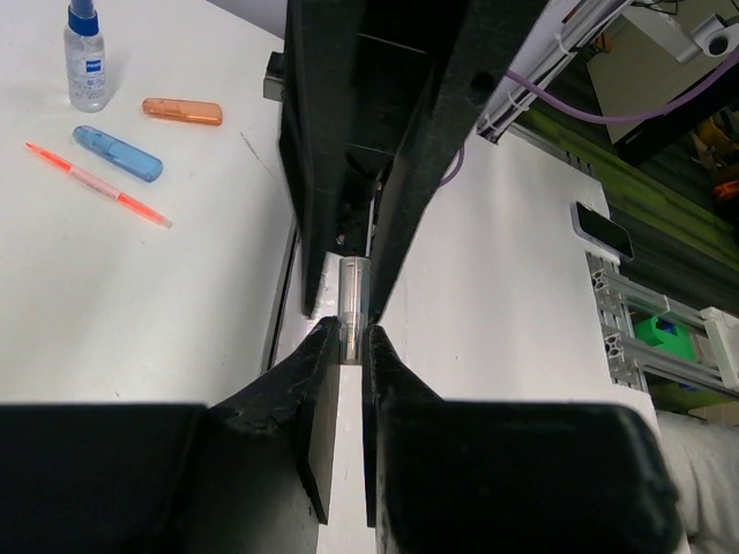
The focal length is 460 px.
the spot at pixel 486,91 camera distance:
130mm.
d(the spot at pixel 561,200, the spot at pixel 486,91):
786mm.
nearer the camera, the spot at pixel 303,247 or the spot at pixel 703,270:
The spot at pixel 303,247.
range to the spot at pixel 424,161:
136mm.
depth reading for the spot at pixel 165,379:
390mm.
viewer distance to the spot at pixel 643,327:
787mm.
estimated depth of the spot at pixel 561,200:
840mm.
